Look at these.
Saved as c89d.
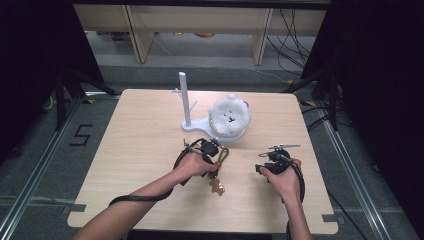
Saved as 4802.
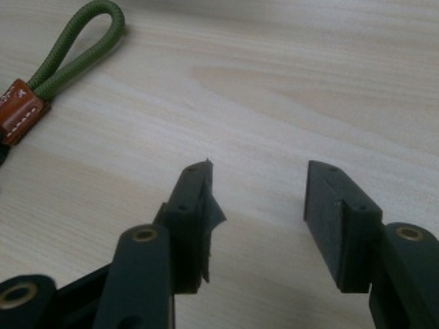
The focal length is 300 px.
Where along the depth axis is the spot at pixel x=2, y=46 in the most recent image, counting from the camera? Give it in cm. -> 20.1 cm.
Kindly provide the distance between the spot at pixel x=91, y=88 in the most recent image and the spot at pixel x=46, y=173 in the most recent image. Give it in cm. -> 5.3 cm.
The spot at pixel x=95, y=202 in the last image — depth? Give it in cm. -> 15.0 cm.
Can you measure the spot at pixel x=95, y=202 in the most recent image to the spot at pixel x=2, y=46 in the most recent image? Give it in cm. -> 13.6 cm.
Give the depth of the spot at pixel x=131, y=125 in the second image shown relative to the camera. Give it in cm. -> 15.9 cm.
